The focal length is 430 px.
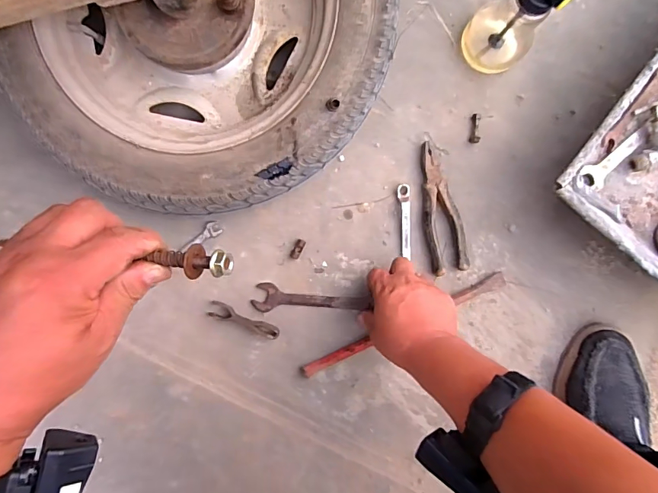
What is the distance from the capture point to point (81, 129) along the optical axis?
1.449 ft

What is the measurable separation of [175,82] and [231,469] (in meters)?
0.48

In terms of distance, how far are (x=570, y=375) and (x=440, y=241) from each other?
9.13 inches

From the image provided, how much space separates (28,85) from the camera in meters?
0.43

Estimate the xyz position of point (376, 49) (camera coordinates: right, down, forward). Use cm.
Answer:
(4.9, -20.6, 45.4)

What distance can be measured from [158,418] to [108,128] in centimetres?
34.9

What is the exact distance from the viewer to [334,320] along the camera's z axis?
0.54 metres

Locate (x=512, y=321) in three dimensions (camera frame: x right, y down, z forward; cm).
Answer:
(23.8, 9.8, 57.9)

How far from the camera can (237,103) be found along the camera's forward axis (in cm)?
50.0

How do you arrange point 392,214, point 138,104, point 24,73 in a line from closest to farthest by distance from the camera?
point 24,73
point 138,104
point 392,214

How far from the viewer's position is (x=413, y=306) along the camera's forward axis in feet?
1.51

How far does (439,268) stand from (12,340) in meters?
0.46

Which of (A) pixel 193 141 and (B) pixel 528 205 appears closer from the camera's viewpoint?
(A) pixel 193 141

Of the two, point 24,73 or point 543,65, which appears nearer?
point 24,73

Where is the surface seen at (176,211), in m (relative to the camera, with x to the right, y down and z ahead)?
(-0.172, -0.039, 0.471)

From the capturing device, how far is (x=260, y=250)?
540mm

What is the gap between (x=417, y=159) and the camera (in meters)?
0.56

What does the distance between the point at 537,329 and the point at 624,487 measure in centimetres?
35.0

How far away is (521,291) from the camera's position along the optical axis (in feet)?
1.90

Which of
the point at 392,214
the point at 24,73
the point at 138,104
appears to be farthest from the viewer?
the point at 392,214

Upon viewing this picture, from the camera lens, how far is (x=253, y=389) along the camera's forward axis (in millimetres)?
538

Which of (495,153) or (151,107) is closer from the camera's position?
(151,107)

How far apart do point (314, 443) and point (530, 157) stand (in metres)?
0.46
